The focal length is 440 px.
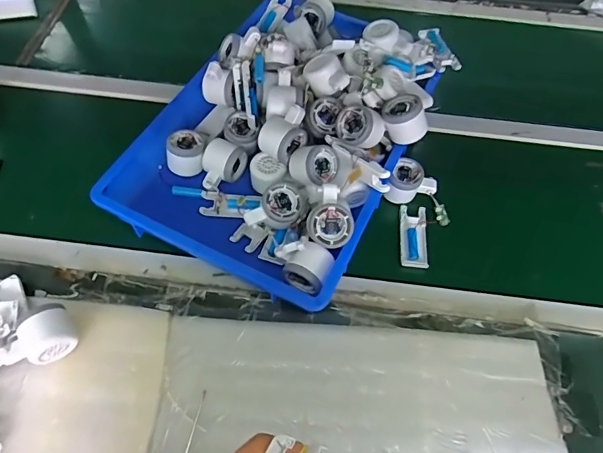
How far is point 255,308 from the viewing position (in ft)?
2.005

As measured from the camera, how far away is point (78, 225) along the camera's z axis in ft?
2.328

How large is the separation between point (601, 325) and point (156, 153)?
69.7 cm

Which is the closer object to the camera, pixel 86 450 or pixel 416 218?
pixel 86 450

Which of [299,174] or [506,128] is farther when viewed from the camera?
[506,128]

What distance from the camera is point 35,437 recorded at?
1.697 ft

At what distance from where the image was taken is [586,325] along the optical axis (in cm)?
60.6

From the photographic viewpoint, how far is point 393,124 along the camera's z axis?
25.84 inches

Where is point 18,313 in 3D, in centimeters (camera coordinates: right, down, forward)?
(-36.6, 11.2, 57.0)

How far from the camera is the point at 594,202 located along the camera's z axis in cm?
72.4

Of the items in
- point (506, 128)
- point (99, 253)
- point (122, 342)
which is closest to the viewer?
point (122, 342)

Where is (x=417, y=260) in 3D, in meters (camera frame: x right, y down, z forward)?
(0.171, 0.049, 0.647)

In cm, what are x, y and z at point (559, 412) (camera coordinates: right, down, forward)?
(32.4, 23.3, 55.3)

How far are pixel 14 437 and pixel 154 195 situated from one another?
35.5 centimetres

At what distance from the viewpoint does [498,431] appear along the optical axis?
535 millimetres

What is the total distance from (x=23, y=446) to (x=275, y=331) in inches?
12.61

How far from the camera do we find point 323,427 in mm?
535

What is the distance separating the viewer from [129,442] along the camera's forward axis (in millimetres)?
520

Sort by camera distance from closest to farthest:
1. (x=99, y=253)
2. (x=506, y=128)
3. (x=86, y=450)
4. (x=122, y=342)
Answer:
(x=86, y=450) → (x=122, y=342) → (x=99, y=253) → (x=506, y=128)

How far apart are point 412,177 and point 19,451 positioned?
624 millimetres

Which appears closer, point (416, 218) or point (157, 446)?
point (157, 446)

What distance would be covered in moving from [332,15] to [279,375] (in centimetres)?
64.0

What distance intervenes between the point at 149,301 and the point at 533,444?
520 millimetres
